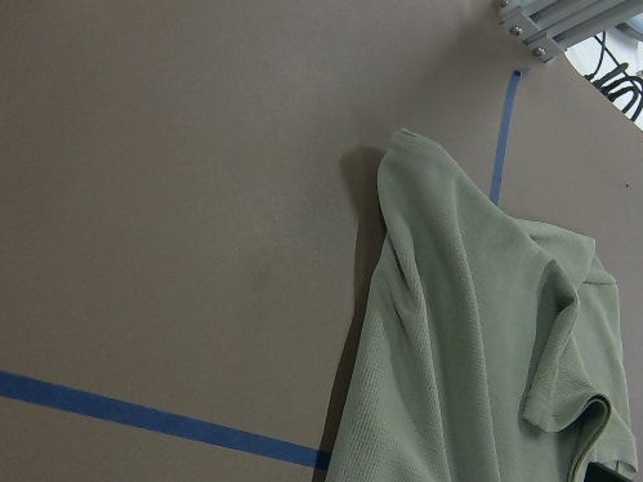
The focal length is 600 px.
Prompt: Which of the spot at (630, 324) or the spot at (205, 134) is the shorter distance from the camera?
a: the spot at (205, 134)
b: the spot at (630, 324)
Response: a

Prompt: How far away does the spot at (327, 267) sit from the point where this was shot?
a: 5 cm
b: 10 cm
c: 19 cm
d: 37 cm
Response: d

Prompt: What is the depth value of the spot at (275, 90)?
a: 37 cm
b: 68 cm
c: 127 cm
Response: a

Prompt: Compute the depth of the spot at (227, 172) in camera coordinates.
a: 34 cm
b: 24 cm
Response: a

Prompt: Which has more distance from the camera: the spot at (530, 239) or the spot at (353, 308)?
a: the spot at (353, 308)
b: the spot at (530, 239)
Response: b

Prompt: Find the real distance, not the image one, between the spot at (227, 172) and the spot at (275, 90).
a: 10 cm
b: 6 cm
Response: b

